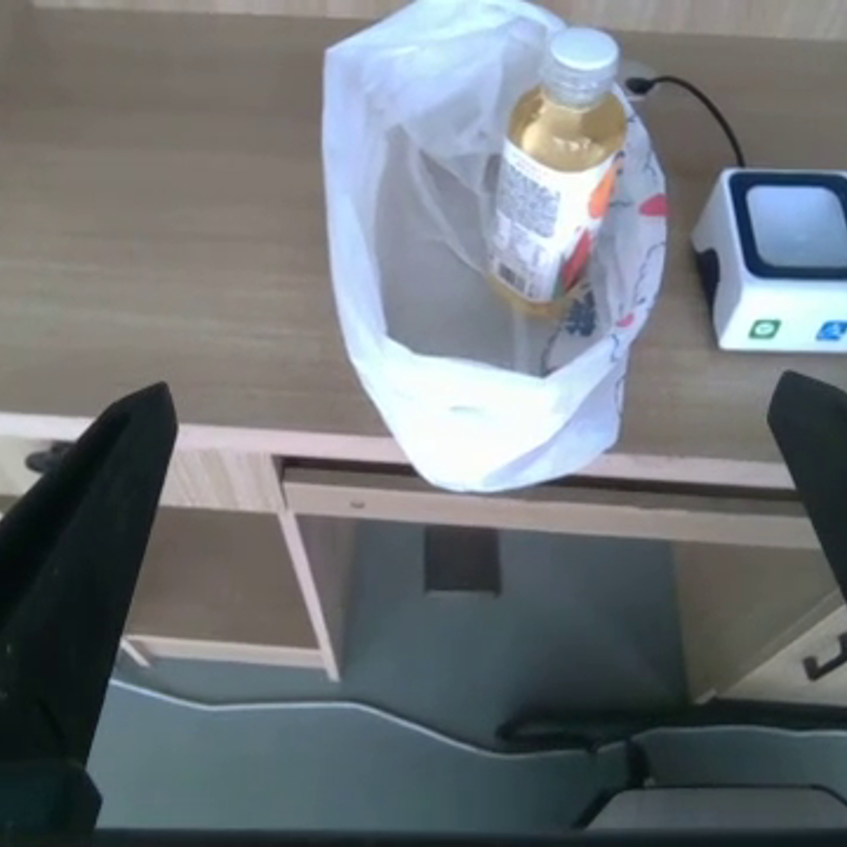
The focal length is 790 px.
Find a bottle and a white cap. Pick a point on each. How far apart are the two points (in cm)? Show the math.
Bottle: at (568, 125), depth ≈ 43.2 cm
White cap: at (582, 48), depth ≈ 41.1 cm
Difference in the image plane ≈ 3.3 cm
Depth difference = 43.2 - 41.1 = 2.1 cm
Distance = √(difference in the image plane² + depth difference²) = √(3.3² + 2.1²) = 3.9 cm
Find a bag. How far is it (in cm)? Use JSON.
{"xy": [499, 427], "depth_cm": 41.8}
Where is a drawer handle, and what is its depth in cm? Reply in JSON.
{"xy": [817, 669], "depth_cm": 82.5}
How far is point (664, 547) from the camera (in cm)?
122.4
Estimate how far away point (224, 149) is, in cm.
64.2
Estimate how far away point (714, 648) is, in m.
1.005
